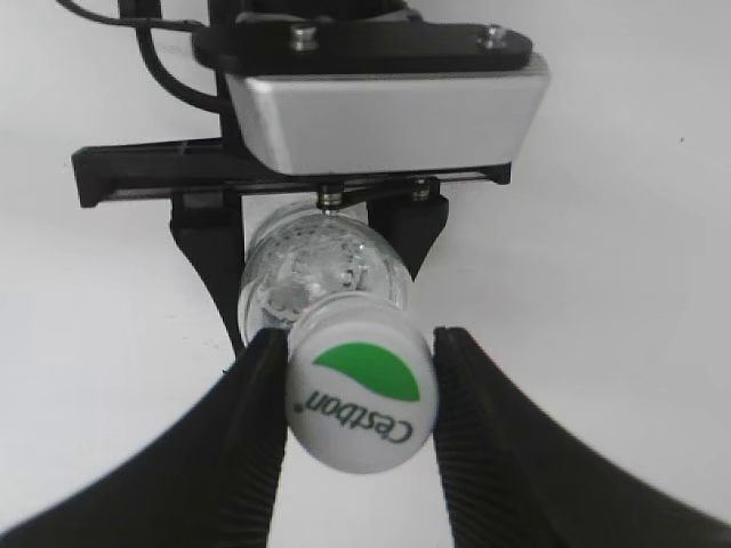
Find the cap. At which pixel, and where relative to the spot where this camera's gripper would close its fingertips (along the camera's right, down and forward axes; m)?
(362,394), offset (0.000, 0.001, -0.015)

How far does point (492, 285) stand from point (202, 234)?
170mm

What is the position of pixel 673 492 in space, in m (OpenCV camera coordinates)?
(0.182, 0.143, 0.338)

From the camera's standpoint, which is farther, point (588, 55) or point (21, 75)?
point (588, 55)

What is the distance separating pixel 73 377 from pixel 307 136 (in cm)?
22.3

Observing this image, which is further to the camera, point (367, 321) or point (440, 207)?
point (440, 207)

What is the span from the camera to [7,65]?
0.833 ft

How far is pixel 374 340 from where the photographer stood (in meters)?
0.11

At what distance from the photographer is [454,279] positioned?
0.30 metres

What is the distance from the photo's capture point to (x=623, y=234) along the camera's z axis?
1.017ft

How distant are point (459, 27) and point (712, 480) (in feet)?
1.09

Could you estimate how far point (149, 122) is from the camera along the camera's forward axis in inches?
10.48

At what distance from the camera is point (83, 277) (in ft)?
0.90

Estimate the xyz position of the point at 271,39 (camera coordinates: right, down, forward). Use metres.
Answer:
(-0.021, -0.047, 0.123)

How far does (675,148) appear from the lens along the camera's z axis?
0.31m

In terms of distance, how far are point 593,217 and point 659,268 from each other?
0.05 meters

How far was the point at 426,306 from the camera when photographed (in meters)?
0.30

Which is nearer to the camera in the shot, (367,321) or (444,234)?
(367,321)
